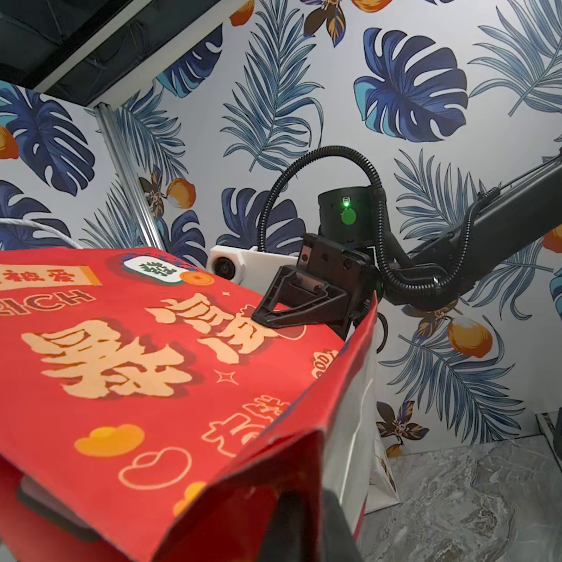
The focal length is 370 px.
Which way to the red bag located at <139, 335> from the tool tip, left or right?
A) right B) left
B
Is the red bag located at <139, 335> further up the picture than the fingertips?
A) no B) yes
B
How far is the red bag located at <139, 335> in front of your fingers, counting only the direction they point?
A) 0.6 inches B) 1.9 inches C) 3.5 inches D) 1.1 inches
C
